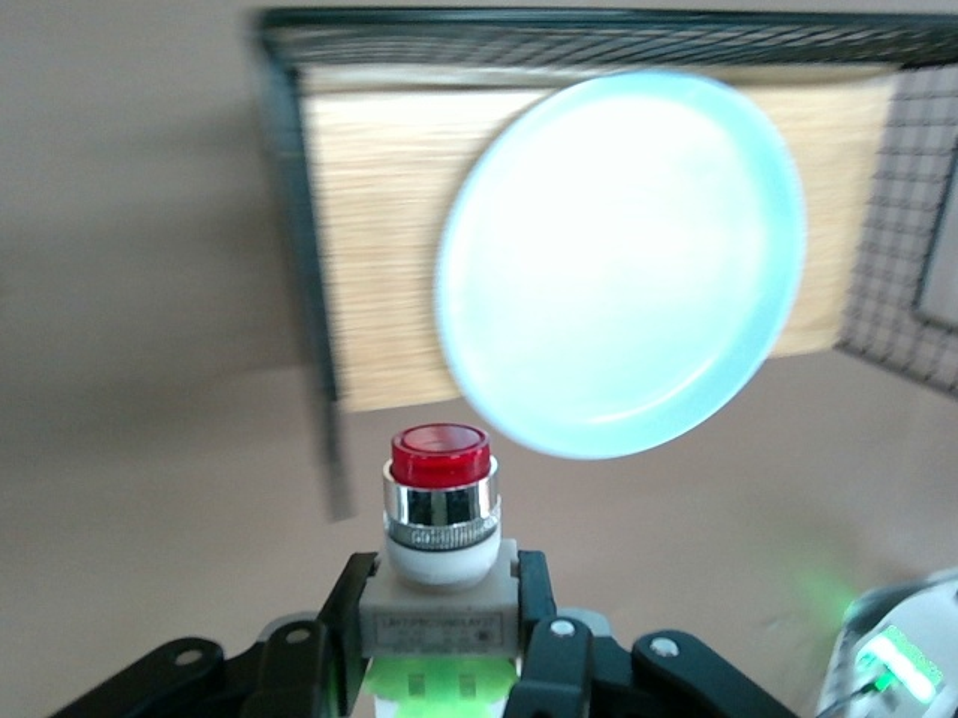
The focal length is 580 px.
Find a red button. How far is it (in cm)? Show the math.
Pixel: (434, 455)
Endpoints: (392, 456), (490, 456)
Size in pixels = 490 - 392 = 98 px
True size: about 2.2 cm
Depth = focal length * true size / size in pixels = 580 * 2.2 / 98 = 13.0 cm
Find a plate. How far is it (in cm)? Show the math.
Pixel: (623, 243)
Endpoints: (619, 75), (619, 455)
Size in pixels = 455 - 75 = 380 px
True size: about 19.1 cm
Depth = focal length * true size / size in pixels = 580 * 19.1 / 380 = 29.2 cm
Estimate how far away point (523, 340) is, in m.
0.292
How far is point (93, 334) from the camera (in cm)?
39.2
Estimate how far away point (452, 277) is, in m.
0.257
